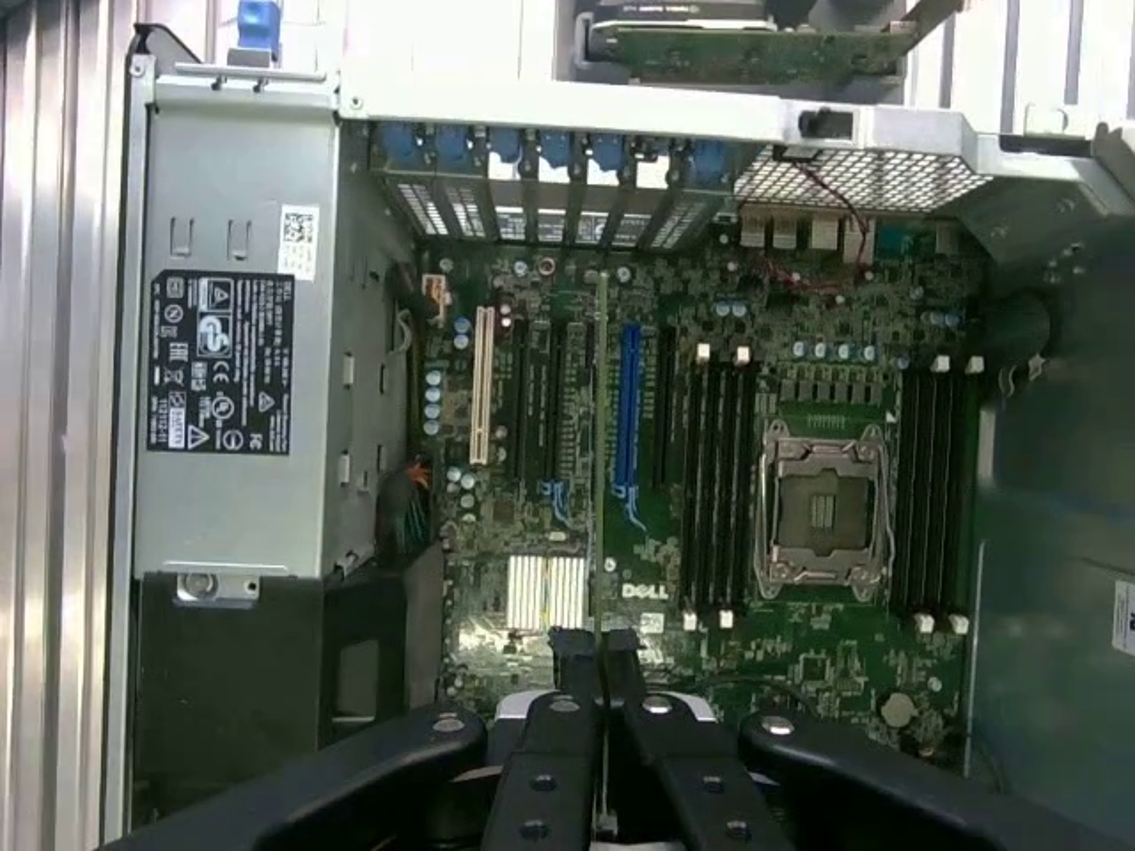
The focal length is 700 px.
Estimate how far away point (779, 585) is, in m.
0.400
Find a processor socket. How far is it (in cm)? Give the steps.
Pixel: (821, 500)
Endpoints: (820, 583), (828, 440)
Size in pixels = sqrt((828 - 820)**2 + (583 - 440)**2) = 143 px
Physical size ~ 8.2 cm
Depth = focal length * physical size / size in pixels = 700 * 8.2 / 143 = 40.1 cm
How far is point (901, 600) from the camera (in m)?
0.402
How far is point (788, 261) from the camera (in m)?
0.398
